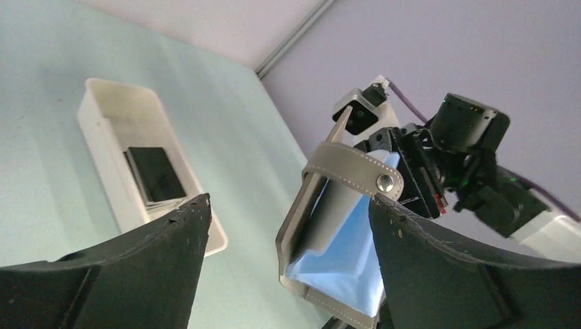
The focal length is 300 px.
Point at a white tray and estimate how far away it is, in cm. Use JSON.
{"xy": [124, 121], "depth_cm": 44.7}
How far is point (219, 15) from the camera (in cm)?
71.4
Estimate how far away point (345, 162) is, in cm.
15.9
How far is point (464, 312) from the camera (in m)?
0.067
